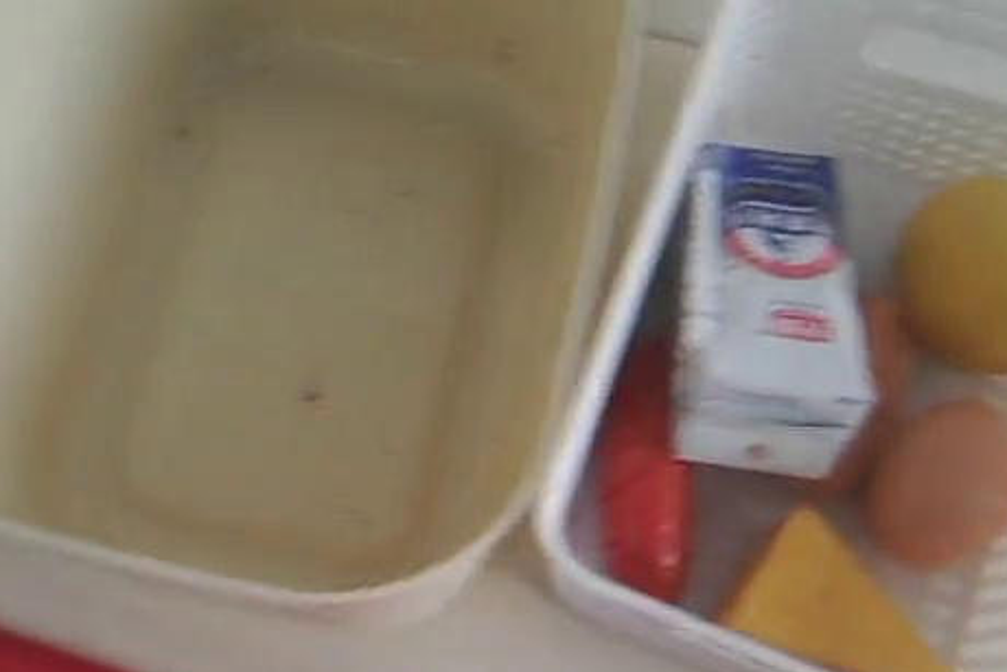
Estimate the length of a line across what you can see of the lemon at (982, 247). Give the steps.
Physical size ≈ 6.0 cm
Endpoints: (982, 178), (982, 373)
Apparent size = 373 − 178 = 195 px
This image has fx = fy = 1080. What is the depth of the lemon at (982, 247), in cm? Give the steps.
Depth = focal length × physical size / apparent size = 1080 × 6.0 / 195 = 33.2 cm
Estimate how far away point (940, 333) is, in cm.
34.3
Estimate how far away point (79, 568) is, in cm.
37.2
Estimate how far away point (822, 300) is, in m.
0.311
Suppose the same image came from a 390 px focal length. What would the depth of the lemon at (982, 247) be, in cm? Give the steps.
Depth = focal length × physical size / apparent size = 390 × 6.0 / 195 = 12.0 cm
